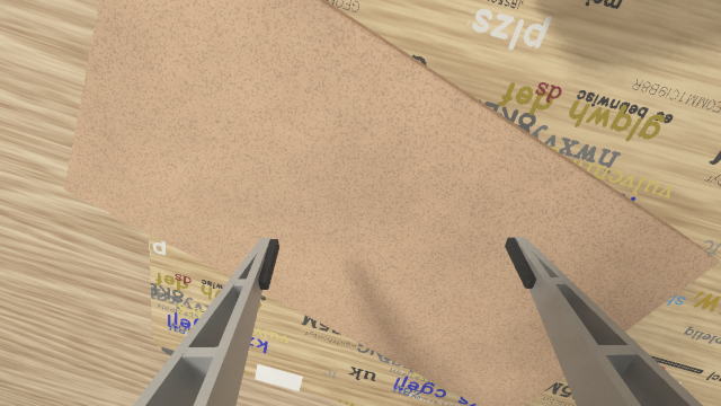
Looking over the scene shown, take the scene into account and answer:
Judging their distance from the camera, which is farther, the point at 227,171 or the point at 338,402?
the point at 338,402

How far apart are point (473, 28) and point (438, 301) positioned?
0.121 meters

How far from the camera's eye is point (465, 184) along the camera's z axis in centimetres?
14.4

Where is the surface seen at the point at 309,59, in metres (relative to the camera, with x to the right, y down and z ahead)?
(-0.019, -0.053, 0.130)

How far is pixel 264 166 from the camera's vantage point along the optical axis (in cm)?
15.1

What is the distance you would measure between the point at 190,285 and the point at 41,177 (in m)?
0.103

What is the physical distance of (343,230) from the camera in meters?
0.160

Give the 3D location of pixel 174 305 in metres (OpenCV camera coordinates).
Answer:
(-0.121, 0.066, 0.231)

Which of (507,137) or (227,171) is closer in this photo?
(507,137)

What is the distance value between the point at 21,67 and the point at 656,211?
1.030ft

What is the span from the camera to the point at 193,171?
156 millimetres

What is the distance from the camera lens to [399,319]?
17.9 cm

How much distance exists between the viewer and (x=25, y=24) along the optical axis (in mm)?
167

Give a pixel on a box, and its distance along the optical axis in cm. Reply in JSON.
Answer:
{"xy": [357, 186], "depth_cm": 15.0}

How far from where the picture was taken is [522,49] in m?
0.145

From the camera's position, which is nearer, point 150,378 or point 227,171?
point 227,171

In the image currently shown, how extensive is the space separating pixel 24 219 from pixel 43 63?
103 mm

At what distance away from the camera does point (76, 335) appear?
0.853 ft
